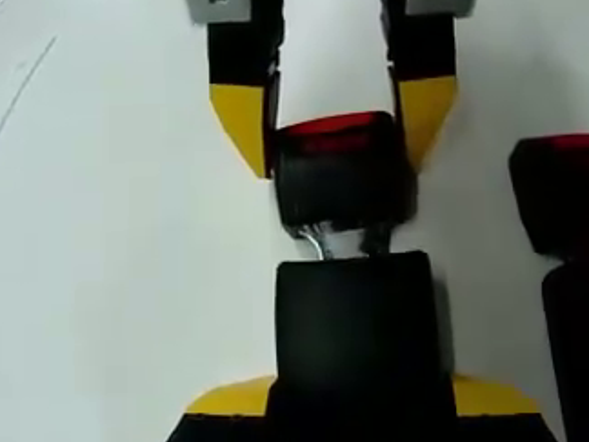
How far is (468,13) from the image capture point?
0.334ft

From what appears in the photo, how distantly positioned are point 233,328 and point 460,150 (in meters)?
0.124

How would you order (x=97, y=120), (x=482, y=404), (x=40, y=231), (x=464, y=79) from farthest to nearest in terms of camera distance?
1. (x=97, y=120)
2. (x=40, y=231)
3. (x=464, y=79)
4. (x=482, y=404)

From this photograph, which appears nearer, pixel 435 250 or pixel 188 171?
pixel 435 250

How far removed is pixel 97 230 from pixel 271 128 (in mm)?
113

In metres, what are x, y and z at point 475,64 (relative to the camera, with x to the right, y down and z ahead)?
(0.096, -0.084, 0.178)

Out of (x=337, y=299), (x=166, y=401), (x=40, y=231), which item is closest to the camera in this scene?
(x=337, y=299)

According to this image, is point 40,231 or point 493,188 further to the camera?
point 40,231

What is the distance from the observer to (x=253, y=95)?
0.130 m

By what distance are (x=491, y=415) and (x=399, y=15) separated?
0.118 metres

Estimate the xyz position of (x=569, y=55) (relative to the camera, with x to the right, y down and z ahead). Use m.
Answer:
(0.159, -0.096, 0.168)

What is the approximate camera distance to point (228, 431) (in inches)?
3.12

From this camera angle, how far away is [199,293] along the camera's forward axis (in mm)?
159

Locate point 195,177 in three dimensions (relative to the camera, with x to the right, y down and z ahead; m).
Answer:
(-0.049, -0.021, 0.185)

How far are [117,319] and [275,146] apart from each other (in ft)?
0.352

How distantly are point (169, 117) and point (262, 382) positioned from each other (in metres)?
0.161

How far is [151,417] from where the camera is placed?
14.0cm

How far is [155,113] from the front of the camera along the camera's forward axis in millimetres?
214

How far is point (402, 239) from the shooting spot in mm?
149

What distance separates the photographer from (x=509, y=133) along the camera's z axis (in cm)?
15.7

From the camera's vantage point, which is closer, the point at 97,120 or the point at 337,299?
the point at 337,299

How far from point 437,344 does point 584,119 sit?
14.5 centimetres

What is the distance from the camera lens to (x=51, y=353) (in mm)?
162
